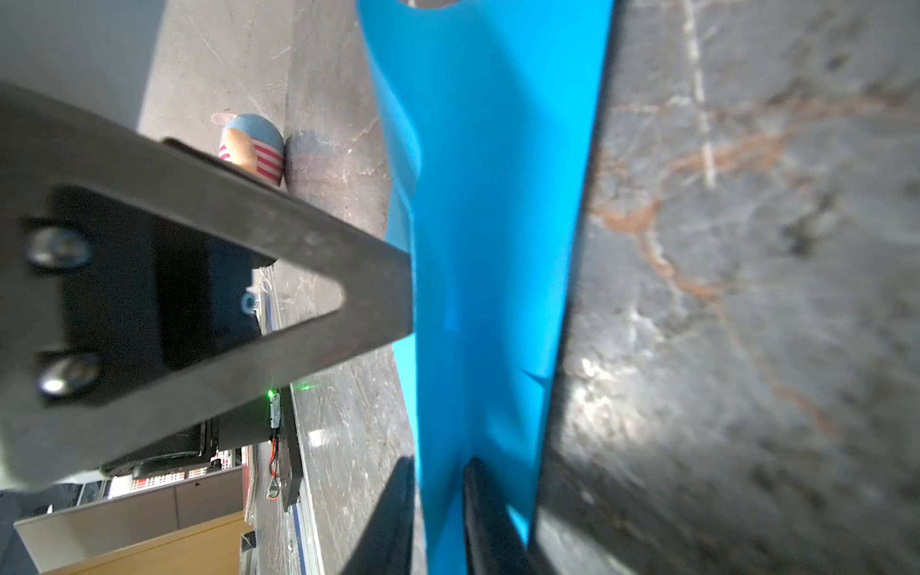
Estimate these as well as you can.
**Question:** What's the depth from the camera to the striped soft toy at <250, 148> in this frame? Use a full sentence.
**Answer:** Along the camera's viewing axis, the striped soft toy at <250, 148> is 14.6 in out.

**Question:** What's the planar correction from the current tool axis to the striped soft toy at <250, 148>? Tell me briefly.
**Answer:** Go 8.4 in to the left and 2.2 in up.

